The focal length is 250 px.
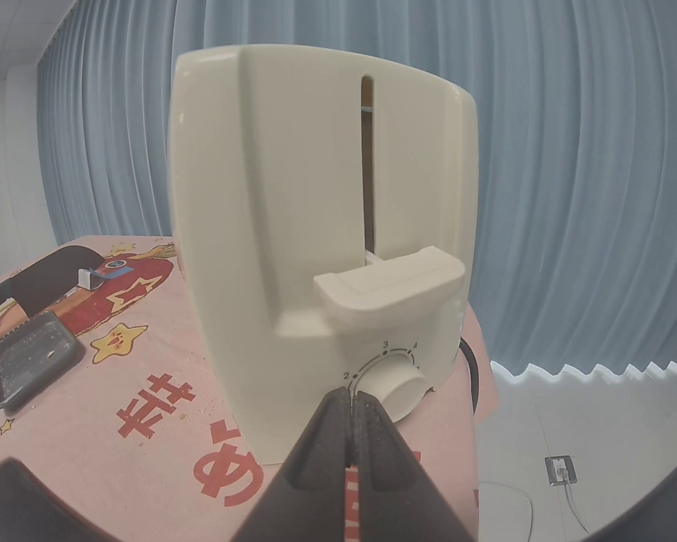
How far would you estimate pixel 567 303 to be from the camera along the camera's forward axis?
29.08 inches

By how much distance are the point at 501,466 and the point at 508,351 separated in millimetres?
502

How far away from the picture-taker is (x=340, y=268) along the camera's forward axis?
0.077 meters

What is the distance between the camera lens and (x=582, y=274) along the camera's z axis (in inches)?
26.64

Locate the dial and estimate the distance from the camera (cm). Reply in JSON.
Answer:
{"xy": [395, 380], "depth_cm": 8.8}

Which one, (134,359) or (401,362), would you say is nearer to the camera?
(401,362)

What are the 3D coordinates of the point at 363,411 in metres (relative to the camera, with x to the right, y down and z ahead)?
(0.008, 0.047, 0.076)

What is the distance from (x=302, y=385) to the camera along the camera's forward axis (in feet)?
0.273

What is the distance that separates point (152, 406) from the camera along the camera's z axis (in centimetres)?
12.5

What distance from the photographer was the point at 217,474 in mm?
93

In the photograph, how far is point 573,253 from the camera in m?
0.662

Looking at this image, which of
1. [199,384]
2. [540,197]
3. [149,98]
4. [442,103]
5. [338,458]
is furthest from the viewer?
[149,98]

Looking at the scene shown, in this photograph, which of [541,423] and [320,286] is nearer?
[320,286]

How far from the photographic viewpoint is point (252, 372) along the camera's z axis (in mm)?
76

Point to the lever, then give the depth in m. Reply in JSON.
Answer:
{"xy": [386, 283], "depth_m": 0.069}

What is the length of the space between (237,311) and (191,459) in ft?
0.336

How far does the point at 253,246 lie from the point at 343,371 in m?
0.055

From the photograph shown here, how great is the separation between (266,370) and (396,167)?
0.080 m

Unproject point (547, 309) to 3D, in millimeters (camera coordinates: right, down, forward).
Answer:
(820, 153, 774)
